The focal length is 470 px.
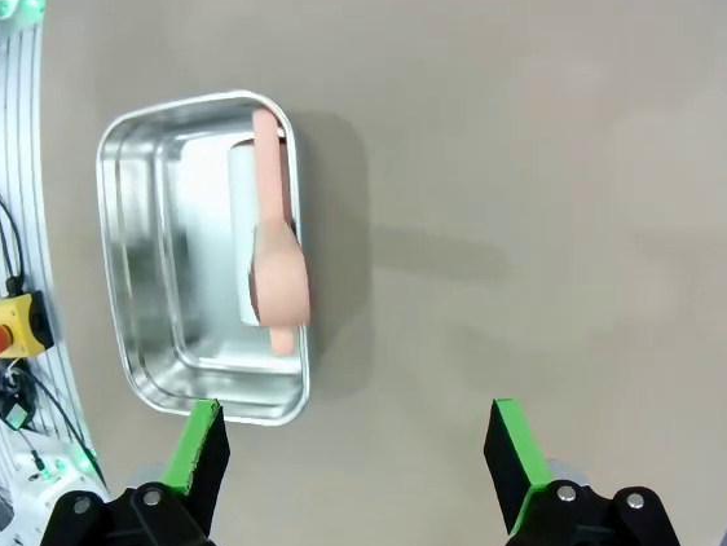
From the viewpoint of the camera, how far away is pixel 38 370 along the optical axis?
1.843 feet

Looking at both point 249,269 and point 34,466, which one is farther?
point 34,466

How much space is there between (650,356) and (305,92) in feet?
0.933

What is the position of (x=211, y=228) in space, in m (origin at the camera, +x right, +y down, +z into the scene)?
(-0.102, -0.031, 0.305)

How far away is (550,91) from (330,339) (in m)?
0.211

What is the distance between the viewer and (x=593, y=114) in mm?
251

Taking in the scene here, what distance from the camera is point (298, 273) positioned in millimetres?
210

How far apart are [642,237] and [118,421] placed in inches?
16.91

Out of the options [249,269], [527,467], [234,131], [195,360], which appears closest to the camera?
[527,467]

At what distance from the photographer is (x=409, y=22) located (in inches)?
10.14

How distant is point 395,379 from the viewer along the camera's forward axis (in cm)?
30.7

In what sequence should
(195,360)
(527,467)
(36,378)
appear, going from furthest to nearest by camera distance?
(36,378) > (195,360) > (527,467)

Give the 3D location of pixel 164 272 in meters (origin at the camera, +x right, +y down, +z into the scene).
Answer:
(-0.139, -0.001, 0.311)

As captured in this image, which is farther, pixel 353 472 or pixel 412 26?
pixel 353 472

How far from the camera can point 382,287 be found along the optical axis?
11.61 inches

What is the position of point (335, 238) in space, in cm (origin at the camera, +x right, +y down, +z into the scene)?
(-1.7, -2.1, 29.3)

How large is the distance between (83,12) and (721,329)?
0.535 m

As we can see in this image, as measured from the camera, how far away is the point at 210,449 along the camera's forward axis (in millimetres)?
121

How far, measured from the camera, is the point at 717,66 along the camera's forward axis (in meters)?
0.226

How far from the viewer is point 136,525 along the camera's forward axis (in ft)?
0.285

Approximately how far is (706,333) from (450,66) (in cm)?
24.8

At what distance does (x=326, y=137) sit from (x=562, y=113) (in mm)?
144

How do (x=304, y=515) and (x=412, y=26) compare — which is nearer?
(x=412, y=26)
